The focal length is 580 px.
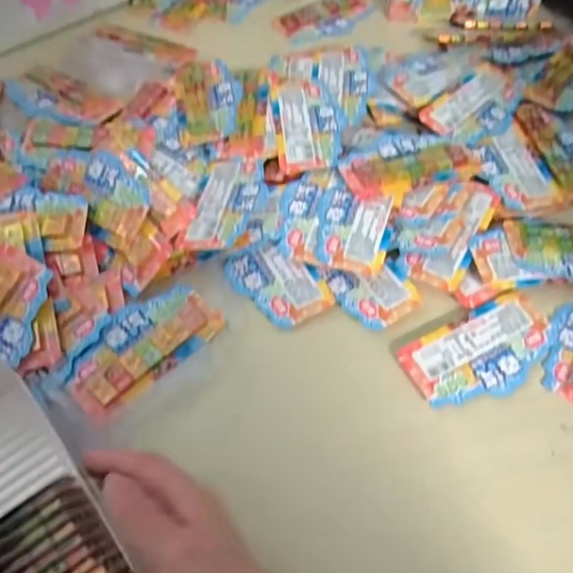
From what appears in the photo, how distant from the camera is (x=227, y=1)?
0.800 m

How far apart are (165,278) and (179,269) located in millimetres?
17

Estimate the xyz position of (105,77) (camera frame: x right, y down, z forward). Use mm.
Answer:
(-214, -246, 679)

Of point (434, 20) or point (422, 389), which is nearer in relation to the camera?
point (422, 389)

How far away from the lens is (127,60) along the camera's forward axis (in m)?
0.682

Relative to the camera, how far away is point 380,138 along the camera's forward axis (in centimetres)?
64.2

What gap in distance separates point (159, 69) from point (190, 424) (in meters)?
0.435

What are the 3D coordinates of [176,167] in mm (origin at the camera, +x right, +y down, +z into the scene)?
(-122, -131, 634)

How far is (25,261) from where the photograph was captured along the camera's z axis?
501 mm

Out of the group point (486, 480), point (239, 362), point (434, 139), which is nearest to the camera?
point (486, 480)

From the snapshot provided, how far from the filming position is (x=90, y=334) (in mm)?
521

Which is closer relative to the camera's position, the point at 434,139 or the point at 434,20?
the point at 434,139

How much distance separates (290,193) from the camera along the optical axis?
0.602 metres

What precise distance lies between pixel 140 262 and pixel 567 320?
41.2 centimetres

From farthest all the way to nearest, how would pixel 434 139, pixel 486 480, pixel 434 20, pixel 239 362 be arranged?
pixel 434 20
pixel 434 139
pixel 239 362
pixel 486 480

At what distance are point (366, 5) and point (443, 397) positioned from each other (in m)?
0.563

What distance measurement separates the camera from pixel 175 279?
1.858ft

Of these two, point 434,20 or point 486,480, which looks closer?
point 486,480

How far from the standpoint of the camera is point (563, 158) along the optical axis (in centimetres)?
64.7

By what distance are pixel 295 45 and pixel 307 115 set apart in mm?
185

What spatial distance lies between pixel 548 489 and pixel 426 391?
0.124m

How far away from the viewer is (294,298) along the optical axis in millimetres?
556

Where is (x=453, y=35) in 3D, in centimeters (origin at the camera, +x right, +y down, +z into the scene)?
(21.6, -32.5, 75.1)
